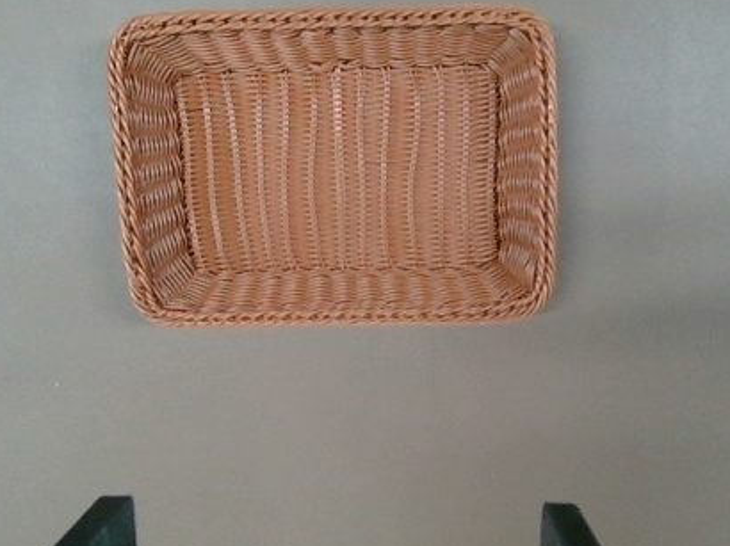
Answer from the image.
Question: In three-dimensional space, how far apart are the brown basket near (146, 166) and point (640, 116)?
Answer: roughly 41.9 cm

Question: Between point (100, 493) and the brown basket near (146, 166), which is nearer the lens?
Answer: the brown basket near (146, 166)

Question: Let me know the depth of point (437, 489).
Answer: roughly 64.9 cm

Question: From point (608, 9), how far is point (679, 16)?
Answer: roughly 6.1 cm

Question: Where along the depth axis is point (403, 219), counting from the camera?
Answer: roughly 60.6 cm

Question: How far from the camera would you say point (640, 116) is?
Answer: roughly 59.0 cm

